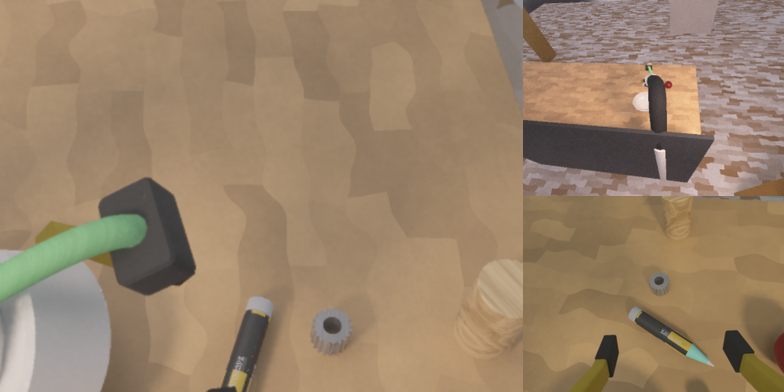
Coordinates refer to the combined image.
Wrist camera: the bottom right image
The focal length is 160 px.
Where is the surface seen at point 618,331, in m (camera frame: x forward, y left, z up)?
(0.220, 0.047, -0.051)

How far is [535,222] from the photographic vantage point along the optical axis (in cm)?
34.2

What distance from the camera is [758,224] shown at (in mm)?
266

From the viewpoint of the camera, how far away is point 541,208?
0.360 meters

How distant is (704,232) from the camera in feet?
0.899

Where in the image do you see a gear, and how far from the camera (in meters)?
(658,281), 0.234 meters

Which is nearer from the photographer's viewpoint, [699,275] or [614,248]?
[699,275]

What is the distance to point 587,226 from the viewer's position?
31.6 centimetres

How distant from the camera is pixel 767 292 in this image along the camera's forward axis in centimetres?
21.7

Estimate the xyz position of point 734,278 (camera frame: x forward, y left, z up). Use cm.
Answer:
(23.1, -11.4, 2.1)

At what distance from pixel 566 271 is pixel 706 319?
0.765 ft

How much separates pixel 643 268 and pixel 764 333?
0.602 feet

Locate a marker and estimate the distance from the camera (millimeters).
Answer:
(667,335), 191 millimeters

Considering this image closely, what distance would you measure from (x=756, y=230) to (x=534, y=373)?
0.380 m

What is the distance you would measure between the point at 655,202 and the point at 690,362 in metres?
0.293

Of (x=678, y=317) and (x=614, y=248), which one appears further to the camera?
(x=614, y=248)

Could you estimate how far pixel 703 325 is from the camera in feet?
0.687

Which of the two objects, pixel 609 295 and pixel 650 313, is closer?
pixel 650 313

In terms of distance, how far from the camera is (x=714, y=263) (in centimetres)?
24.6
